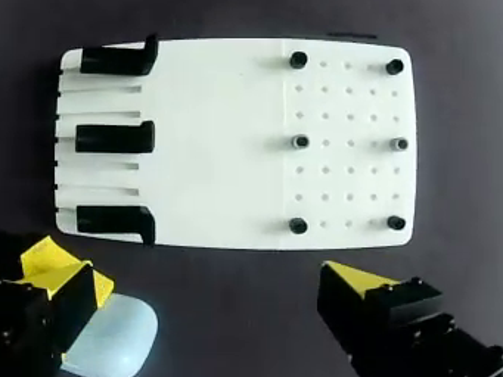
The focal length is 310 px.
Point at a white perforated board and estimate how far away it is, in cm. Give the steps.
Location: (223, 183)
Edge pixels: (236, 40), (236, 248)
Size in the image = 248 - 40 = 208 px
True size ≈ 15.8 cm
Distance from the camera = focal length × true size / size in the image = 310 × 15.8 / 208 = 23.5 cm
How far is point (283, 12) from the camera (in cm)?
23.0
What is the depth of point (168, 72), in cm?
23.2
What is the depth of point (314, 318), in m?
0.23
